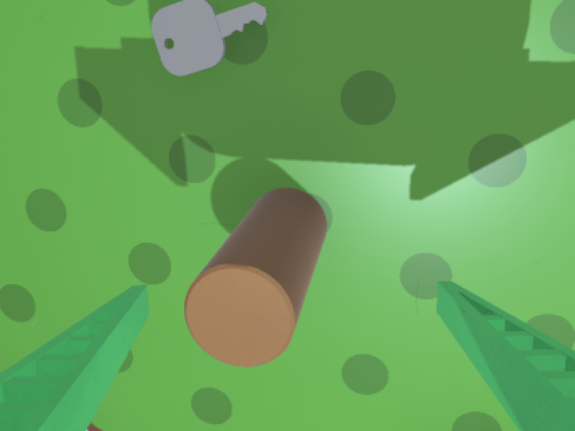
**Question:** Depth estimate for the key at (198, 32), please. (Unit: cm)
**Answer:** 20.9

**Question:** Depth estimate for the cylinder at (258, 280), please. (Unit: cm)
**Answer:** 15.1

**Question:** Depth estimate for the surface at (234, 122), please. (Unit: cm)
**Answer:** 22.0

